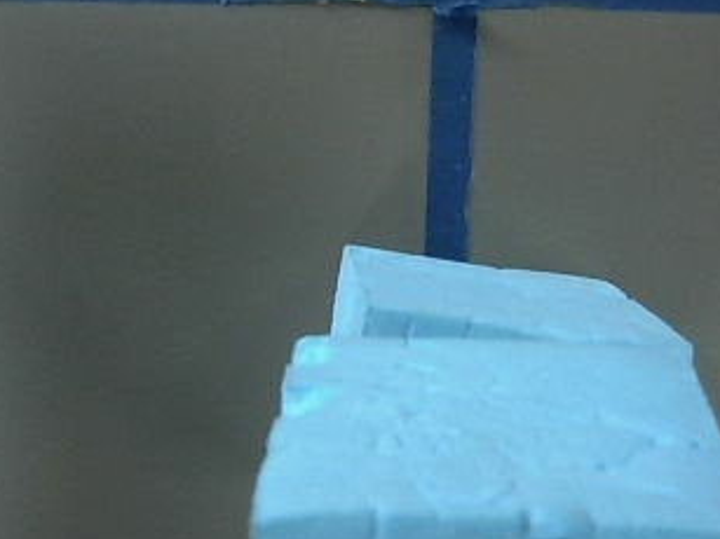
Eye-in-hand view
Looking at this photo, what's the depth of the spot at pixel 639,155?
23.9 centimetres

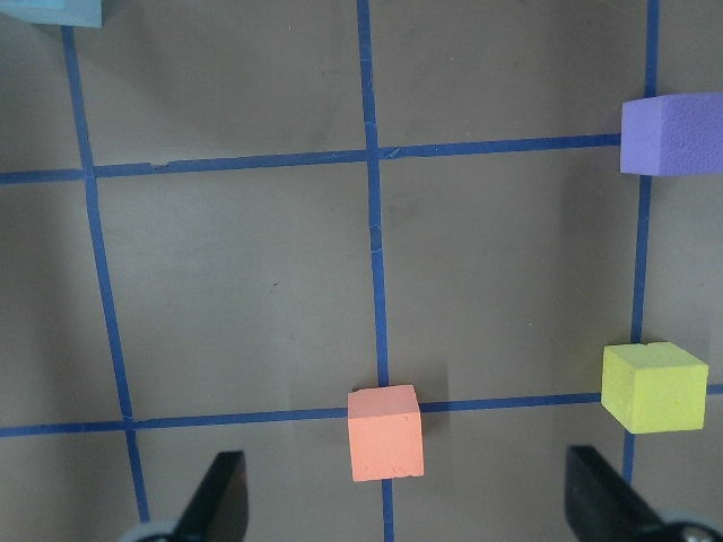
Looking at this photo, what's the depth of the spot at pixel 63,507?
51.3 centimetres

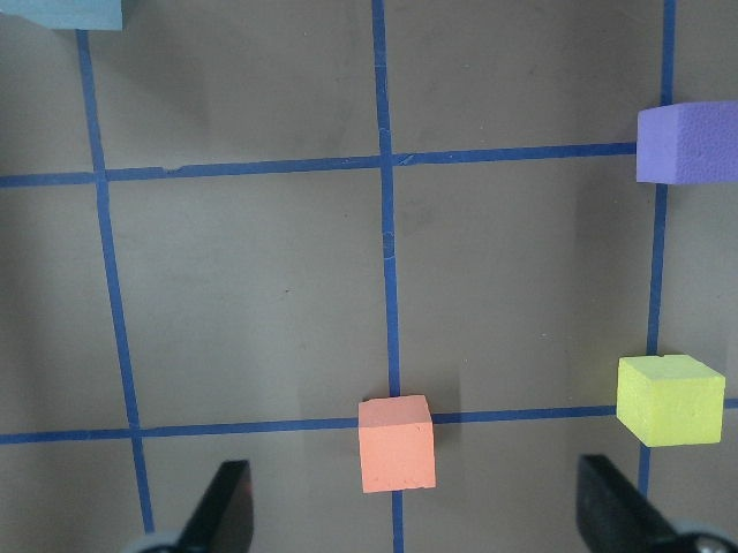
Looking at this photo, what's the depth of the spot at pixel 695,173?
39.1 centimetres

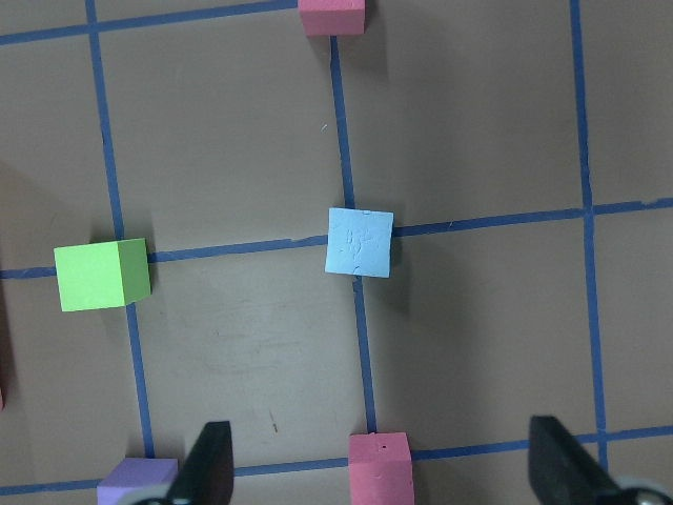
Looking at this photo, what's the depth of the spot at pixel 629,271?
49.1 centimetres

